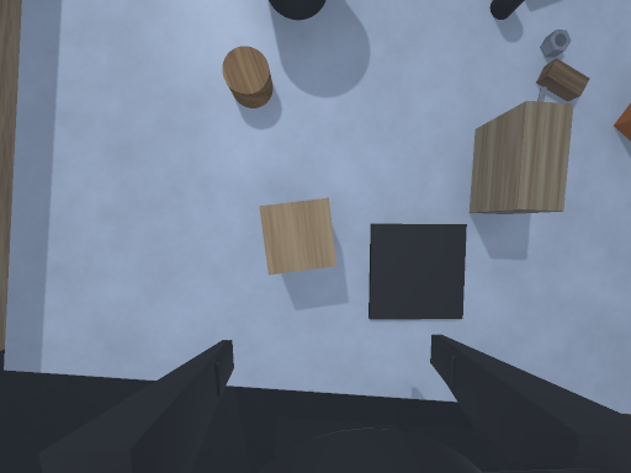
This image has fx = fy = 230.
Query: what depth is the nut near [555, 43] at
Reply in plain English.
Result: Around 230 mm.
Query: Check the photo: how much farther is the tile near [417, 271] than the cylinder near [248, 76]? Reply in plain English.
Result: I'd say 37 mm.
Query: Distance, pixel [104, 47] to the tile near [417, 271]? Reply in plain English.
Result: Best guess: 370 mm.
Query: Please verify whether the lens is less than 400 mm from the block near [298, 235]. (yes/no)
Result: Yes
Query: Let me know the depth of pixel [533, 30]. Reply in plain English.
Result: Close to 238 mm.
